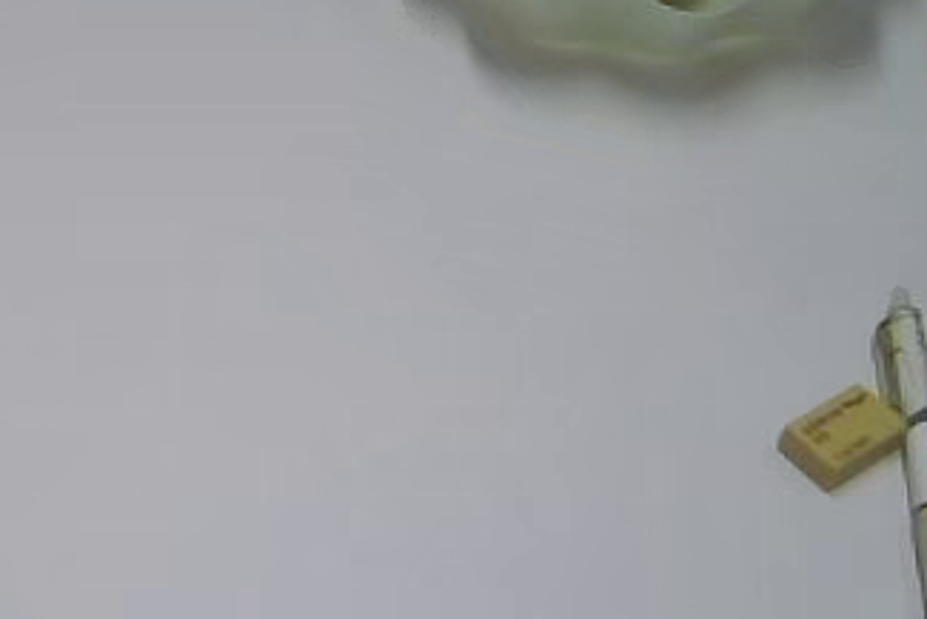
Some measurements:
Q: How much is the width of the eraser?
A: 2.2cm
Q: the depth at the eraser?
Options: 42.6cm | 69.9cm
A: 42.6cm
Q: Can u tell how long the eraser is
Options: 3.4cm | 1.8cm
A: 3.4cm
